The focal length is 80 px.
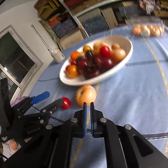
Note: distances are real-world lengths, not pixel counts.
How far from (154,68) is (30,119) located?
0.899 feet

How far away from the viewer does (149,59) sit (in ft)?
0.484

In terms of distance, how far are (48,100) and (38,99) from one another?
9.0 cm

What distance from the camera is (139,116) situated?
9.8 cm

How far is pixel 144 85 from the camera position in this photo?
0.123 meters

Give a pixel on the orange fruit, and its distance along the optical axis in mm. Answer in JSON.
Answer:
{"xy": [86, 96], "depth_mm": 148}

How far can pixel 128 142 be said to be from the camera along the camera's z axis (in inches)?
1.76

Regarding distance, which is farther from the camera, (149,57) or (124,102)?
(149,57)

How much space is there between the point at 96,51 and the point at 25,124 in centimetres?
23.5

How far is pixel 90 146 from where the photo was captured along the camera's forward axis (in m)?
0.109

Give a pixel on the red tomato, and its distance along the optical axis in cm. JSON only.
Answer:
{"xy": [66, 102], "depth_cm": 18.5}

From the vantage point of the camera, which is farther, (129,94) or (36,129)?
(129,94)

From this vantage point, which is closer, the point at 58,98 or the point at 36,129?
the point at 36,129

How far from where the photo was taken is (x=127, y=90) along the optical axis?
5.58 inches

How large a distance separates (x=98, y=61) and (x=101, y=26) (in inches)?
49.24

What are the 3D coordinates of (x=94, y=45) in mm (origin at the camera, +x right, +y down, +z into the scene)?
(41, -151, 285)

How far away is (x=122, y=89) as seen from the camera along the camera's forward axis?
0.149 metres

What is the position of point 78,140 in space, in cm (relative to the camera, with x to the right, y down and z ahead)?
(-1.2, 11.1, 12.8)

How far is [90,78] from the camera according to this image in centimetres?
18.7
